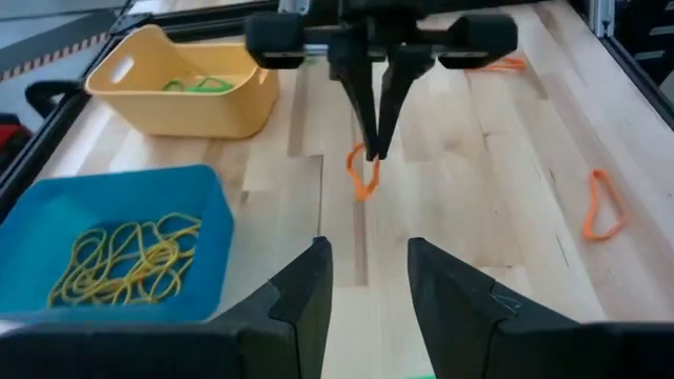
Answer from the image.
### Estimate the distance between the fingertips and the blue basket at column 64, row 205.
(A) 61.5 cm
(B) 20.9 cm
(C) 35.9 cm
C

